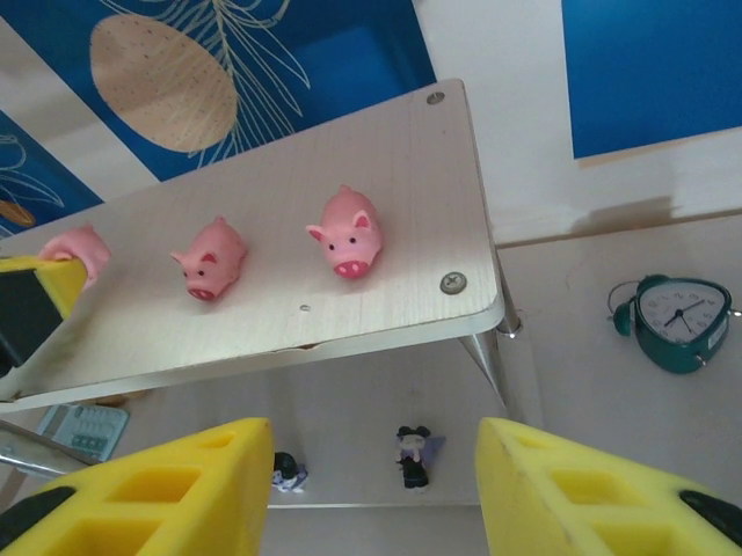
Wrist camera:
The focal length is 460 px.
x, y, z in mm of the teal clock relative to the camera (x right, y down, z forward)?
310, 38, 454
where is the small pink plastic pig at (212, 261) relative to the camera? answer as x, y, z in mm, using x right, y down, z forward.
-88, -9, 256
